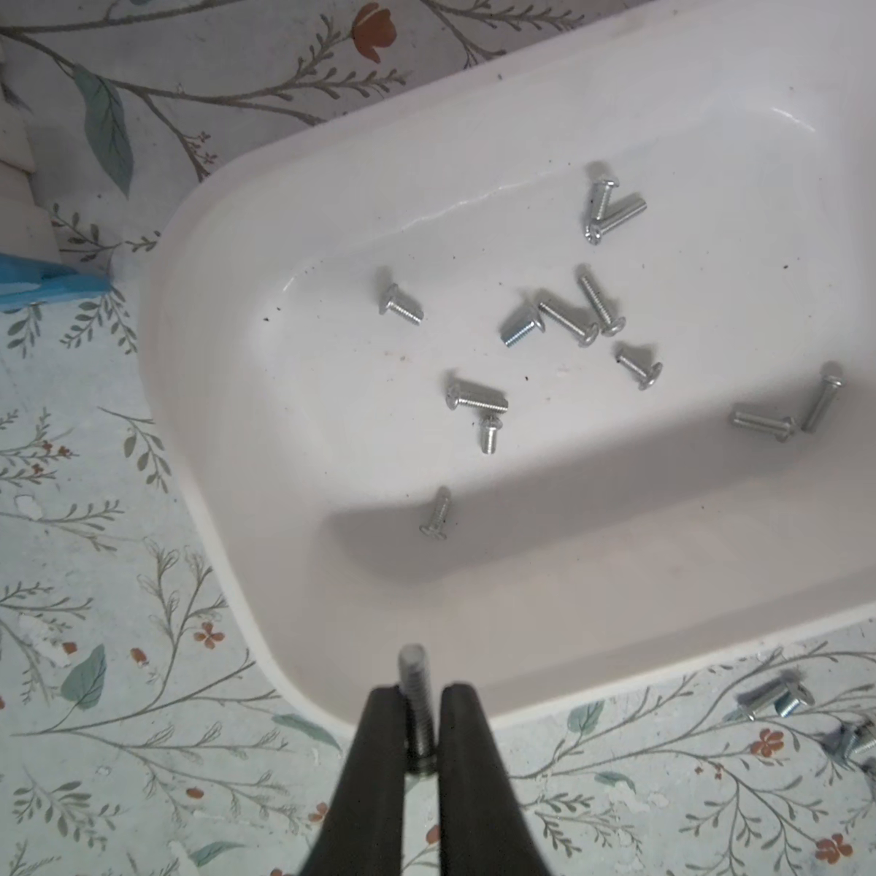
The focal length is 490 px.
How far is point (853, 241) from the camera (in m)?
0.18
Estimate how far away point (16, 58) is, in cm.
17.0
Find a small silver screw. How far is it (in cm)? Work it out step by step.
Position in the image: (614, 326)
Edge pixels: (576, 273), (618, 332)
Size in the image = √((618 − 576)² + (332 − 273)²) = 72 px
True size ≈ 2.6 cm
Distance = focal length × true size ÷ size in the image = 490 × 2.6 ÷ 72 = 17.7 cm
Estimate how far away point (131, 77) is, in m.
0.17
